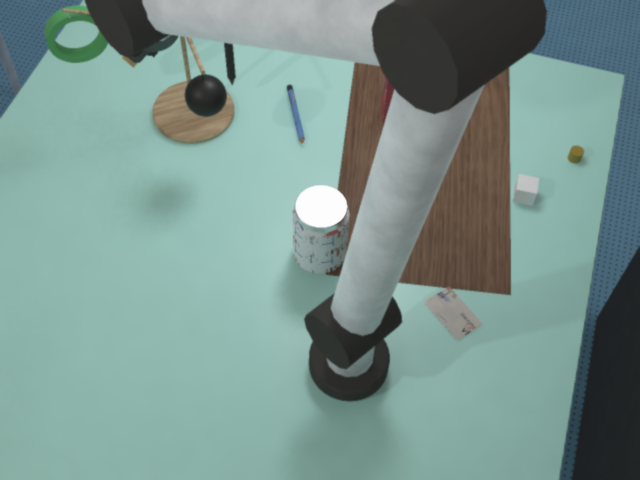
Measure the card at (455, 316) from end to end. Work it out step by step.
Real size ≈ 8.4 cm
Edge pixels: (436, 294), (470, 332)
Size in pixels = √((470 − 436)² + (332 − 294)²) = 51 px
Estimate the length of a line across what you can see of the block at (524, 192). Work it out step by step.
Real size ≈ 4.9 cm
Edge pixels: (523, 203), (528, 176)
Size in pixels = √((528 − 523)² + (203 − 176)²) = 27 px
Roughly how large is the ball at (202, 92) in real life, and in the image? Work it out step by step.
Real size ≈ 6.7 cm
Edge pixels: (190, 80), (220, 110)
Size in pixels = √((220 − 190)² + (110 − 80)²) = 42 px
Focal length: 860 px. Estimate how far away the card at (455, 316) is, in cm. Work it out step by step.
Depth = focal length × real size / size in pixels = 860 × 8.4 / 51 = 141.6 cm
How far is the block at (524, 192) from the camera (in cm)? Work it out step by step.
Depth = focal length × real size / size in pixels = 860 × 4.9 / 27 = 156.1 cm
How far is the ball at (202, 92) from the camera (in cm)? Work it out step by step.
Depth = focal length × real size / size in pixels = 860 × 6.7 / 42 = 137.2 cm
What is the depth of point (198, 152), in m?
1.574
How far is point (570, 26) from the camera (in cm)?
309.3
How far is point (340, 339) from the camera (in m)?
1.162
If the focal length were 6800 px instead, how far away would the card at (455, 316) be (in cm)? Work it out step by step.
Depth = focal length × real size / size in pixels = 6800 × 8.4 / 51 = 1120.0 cm
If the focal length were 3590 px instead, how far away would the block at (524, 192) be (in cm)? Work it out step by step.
Depth = focal length × real size / size in pixels = 3590 × 4.9 / 27 = 651.5 cm
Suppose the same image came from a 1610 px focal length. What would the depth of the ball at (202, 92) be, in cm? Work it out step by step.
Depth = focal length × real size / size in pixels = 1610 × 6.7 / 42 = 256.8 cm
